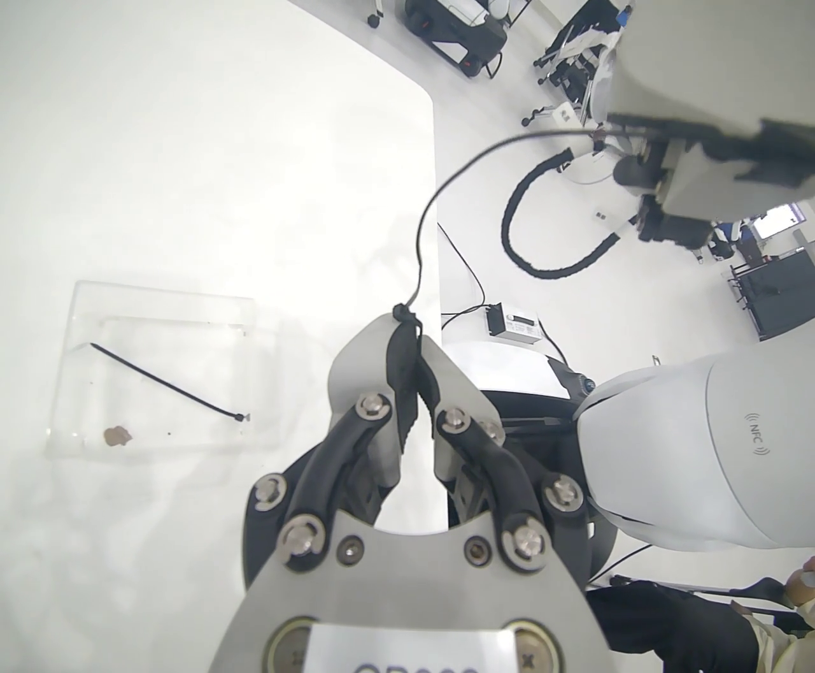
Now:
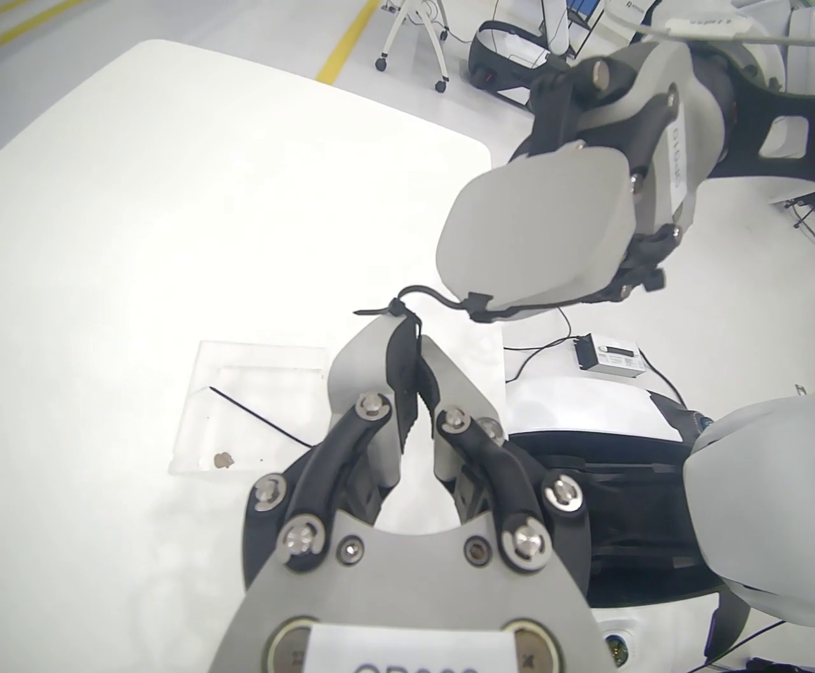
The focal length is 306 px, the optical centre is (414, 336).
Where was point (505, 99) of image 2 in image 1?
[439, 52]
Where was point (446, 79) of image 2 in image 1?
[380, 14]
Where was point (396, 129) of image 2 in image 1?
[333, 53]
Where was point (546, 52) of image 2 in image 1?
[485, 12]
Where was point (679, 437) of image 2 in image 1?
[567, 395]
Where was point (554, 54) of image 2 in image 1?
[493, 17]
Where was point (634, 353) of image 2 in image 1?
[534, 322]
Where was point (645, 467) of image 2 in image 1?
[540, 420]
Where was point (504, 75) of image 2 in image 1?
[441, 26]
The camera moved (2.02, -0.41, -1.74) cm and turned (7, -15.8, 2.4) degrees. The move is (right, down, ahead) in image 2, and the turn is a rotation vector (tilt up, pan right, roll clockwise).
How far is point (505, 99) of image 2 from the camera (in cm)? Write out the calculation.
In image 1: (439, 52)
Lens distortion: too large to triangulate
Depth by eye ≈ 209.7 cm
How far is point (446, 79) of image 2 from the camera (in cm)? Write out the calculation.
In image 1: (380, 14)
Lens distortion: too large to triangulate
Depth by eye ≈ 189.6 cm
